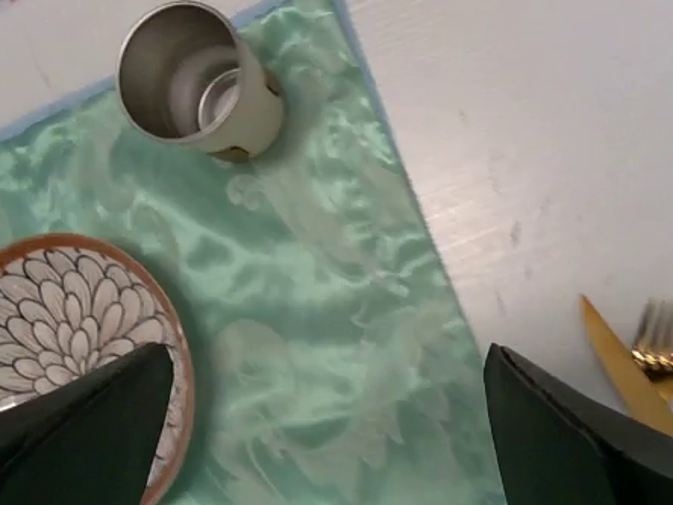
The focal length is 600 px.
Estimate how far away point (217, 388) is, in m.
0.40
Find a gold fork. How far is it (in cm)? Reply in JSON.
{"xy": [663, 326], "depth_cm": 34.0}
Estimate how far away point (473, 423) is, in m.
0.36
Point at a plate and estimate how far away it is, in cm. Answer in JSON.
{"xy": [53, 307], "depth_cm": 42.7}
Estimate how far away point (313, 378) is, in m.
0.39
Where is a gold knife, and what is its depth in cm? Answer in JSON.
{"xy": [632, 384], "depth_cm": 34.2}
